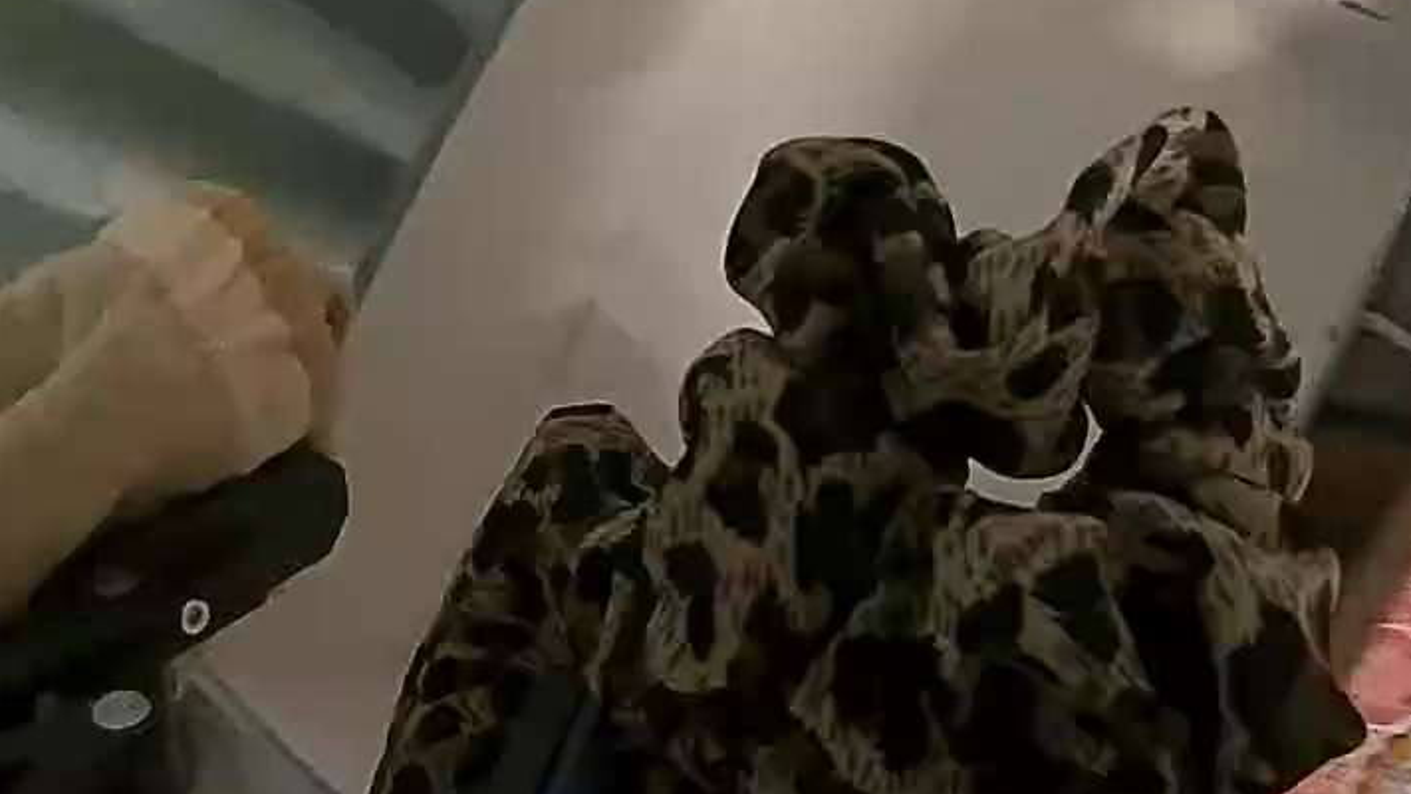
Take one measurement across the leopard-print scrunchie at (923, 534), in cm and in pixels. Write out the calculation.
Actual size ≈ 5.4 cm
Edge pixels: (680, 421), (1337, 707)
Size in pixels = √((1337 − 680)² + (707 − 421)²) = 717 px
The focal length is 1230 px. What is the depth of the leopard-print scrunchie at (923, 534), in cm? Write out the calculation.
Distance from the camera = focal length × actual size / size in pixels = 1230 × 5.4 / 717 = 9.3 cm
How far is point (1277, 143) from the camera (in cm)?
30.1
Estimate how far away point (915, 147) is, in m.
0.330
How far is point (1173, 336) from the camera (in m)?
0.089
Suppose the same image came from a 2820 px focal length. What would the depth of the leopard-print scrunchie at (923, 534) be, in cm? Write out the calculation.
Distance from the camera = focal length × actual size / size in pixels = 2820 × 5.4 / 717 = 21.2 cm
